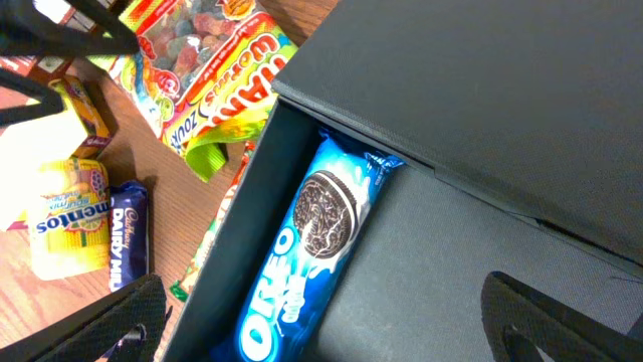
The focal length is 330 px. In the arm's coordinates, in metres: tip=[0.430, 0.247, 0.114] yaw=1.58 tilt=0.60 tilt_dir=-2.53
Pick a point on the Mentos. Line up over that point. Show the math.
Mentos: pixel (65, 215)
Where the gripper would land: (387, 245)
Error right in the picture ≈ -0.241 m
Error up in the picture ≈ 0.014 m
Picture right, in the arm's axes = (cos(yaw), sin(yaw)) = (cos(1.58), sin(1.58)) = (-0.009, 1.000)
Picture up, in the arm's axes = (-sin(yaw), cos(yaw)) = (-1.000, -0.009)
Move = error right * picture right + error up * picture up = -0.241 * (-0.009, 1.000) + 0.014 * (-1.000, -0.009) = (-0.012, -0.241) m
Goal = tip + move = (0.430, 0.247) + (-0.012, -0.241) = (0.418, 0.006) m
Distance to move = sqrt((-0.012)^2 + (-0.241)^2) = 0.241 m
Lined up already (within 0.02 m)? 0.241 >= 0.02, so no
